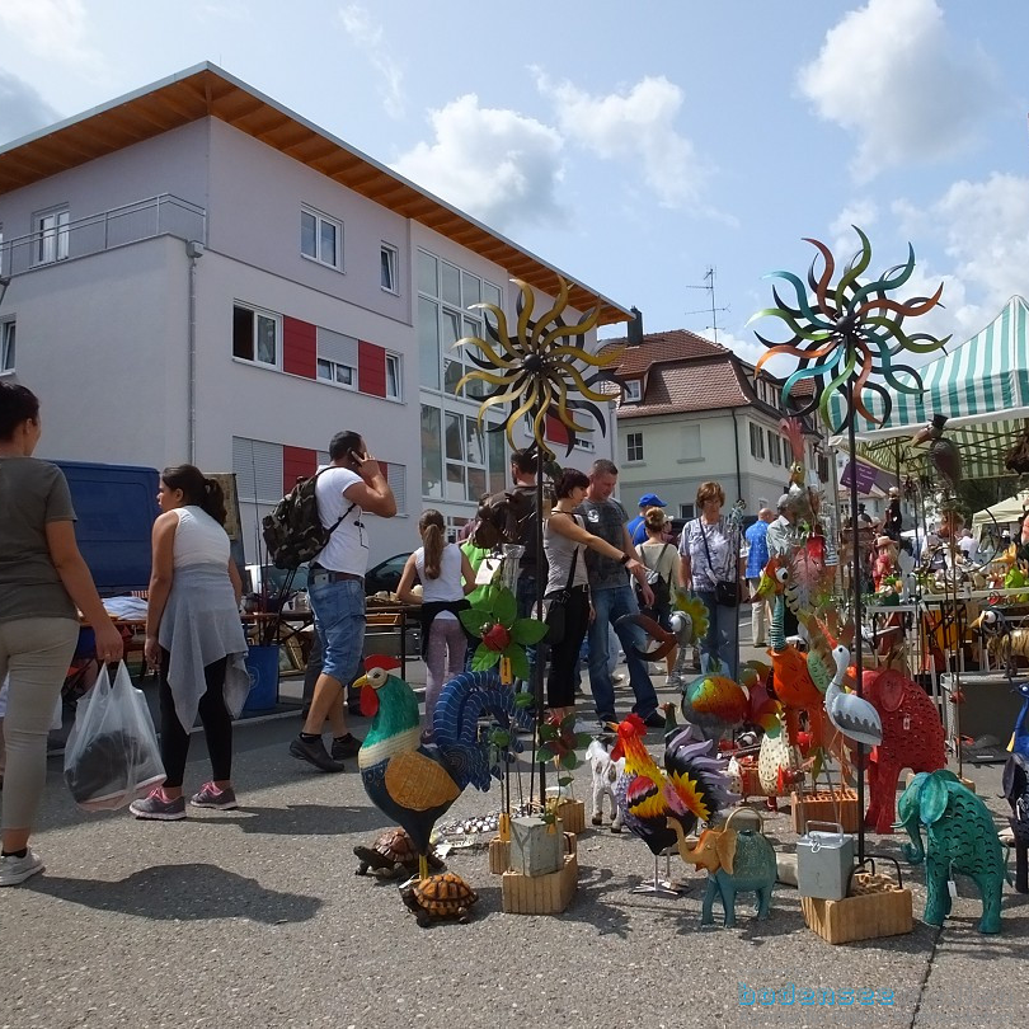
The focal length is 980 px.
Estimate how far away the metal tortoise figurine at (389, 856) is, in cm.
372.7
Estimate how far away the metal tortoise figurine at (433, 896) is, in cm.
323.8
